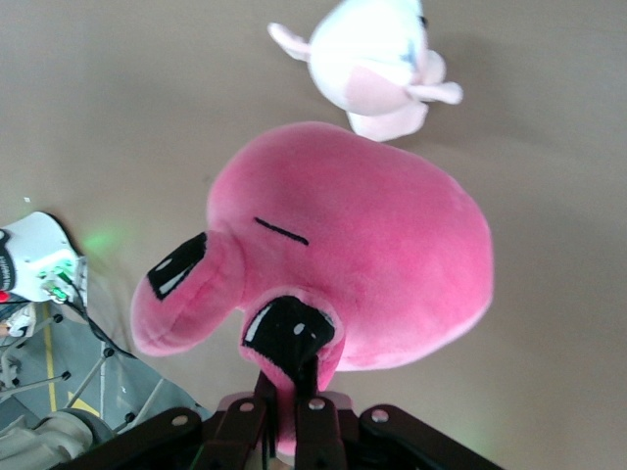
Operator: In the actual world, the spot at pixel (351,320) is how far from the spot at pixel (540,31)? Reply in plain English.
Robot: Taking depth into account, the spot at pixel (351,320) and the spot at pixel (540,31) are 0.392 m apart.
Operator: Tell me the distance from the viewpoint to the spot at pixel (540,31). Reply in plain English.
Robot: The camera sees the spot at pixel (540,31) at a depth of 0.382 m.
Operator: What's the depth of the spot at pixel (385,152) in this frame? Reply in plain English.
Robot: Measured from the camera, the spot at pixel (385,152) is 0.202 m away.
